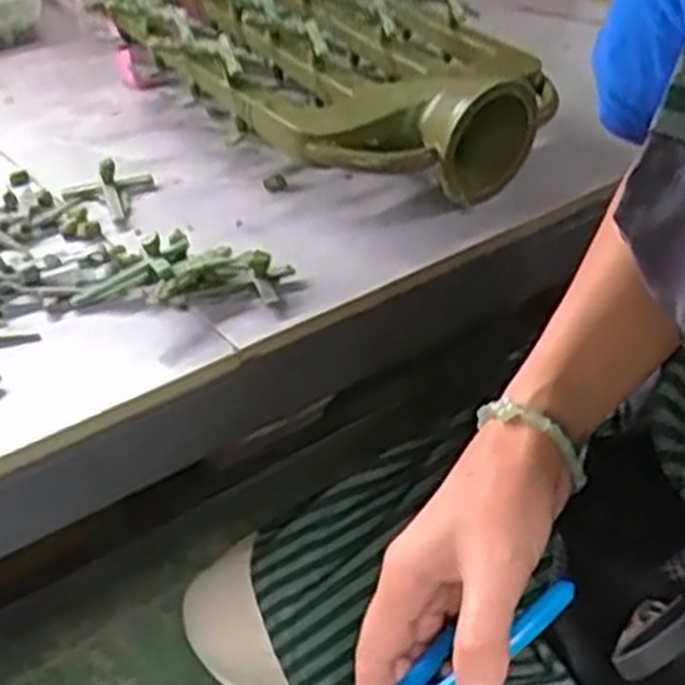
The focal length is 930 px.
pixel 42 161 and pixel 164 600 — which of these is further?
pixel 164 600

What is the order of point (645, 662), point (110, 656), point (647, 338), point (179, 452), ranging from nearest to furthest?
1. point (645, 662)
2. point (647, 338)
3. point (179, 452)
4. point (110, 656)

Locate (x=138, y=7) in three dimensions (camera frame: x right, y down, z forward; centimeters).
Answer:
(-13.7, -22.5, 63.8)

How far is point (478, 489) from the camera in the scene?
397 millimetres

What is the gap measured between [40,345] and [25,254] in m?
0.082

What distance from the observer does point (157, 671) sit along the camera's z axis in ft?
3.904

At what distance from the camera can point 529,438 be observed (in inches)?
15.82

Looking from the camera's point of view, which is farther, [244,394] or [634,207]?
[244,394]

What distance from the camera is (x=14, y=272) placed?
0.530 meters

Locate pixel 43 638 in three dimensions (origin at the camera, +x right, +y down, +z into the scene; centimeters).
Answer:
(-39.5, 39.2, 122.4)

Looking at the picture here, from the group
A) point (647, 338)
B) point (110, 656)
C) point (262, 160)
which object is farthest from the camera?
point (110, 656)

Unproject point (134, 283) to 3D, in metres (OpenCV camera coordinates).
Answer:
(-0.116, -0.033, 0.523)

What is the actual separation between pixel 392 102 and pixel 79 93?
33.8cm

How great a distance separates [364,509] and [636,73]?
0.350 metres

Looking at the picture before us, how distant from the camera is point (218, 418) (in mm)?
493

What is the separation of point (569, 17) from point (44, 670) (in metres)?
1.008

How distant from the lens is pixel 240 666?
71.6 cm

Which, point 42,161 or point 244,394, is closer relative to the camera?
point 244,394

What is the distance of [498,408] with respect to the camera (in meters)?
0.419

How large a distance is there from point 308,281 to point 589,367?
17.6 cm

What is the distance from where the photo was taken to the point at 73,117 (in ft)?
2.448

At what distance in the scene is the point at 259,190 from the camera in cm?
63.6

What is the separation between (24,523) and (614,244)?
1.041ft
